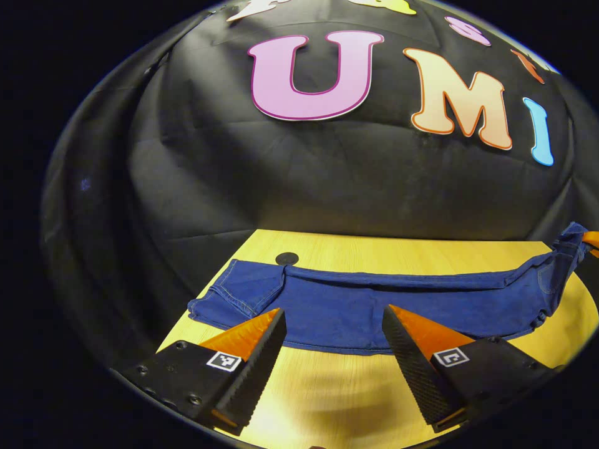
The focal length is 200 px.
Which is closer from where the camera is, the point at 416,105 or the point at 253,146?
the point at 416,105

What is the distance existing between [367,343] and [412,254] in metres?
0.305

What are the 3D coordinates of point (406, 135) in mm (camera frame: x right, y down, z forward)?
(224, -227, 350)

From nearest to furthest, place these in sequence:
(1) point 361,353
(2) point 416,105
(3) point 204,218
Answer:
(1) point 361,353 → (2) point 416,105 → (3) point 204,218

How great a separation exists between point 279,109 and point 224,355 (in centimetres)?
47.7

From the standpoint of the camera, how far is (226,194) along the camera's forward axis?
0.525 meters

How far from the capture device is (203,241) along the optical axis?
588 mm

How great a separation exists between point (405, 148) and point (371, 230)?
25.8cm

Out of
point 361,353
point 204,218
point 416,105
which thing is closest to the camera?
point 361,353

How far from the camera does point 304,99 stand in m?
0.357

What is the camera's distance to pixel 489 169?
323 mm

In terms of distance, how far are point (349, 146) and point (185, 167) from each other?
0.447 metres

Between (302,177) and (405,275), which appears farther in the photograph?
(302,177)

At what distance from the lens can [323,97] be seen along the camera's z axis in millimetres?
347

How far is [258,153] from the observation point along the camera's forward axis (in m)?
0.450

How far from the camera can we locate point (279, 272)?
388mm

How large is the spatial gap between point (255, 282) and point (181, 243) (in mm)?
380

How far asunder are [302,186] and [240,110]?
273 mm

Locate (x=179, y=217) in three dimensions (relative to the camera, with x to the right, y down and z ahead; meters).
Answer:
(-0.380, -0.027, 0.547)

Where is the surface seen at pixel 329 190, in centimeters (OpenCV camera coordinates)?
(7.0, -9.3, 46.9)

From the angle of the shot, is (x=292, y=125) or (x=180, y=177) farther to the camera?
(x=180, y=177)

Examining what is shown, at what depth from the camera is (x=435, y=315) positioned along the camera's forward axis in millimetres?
241

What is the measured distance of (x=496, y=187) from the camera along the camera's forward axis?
337 millimetres
